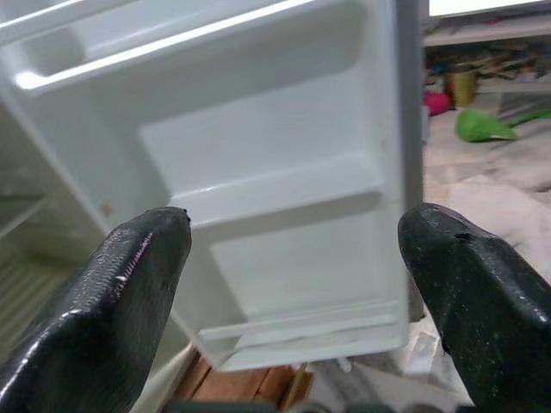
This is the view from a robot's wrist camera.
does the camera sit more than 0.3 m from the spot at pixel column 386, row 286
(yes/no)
yes
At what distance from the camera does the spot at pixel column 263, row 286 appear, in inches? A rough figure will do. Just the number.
25
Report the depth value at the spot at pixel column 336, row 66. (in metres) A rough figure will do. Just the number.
0.38
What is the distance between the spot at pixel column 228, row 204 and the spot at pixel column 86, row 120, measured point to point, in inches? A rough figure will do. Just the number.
8
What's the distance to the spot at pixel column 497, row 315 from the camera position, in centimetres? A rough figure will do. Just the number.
6
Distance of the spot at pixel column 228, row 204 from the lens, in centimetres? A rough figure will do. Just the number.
45
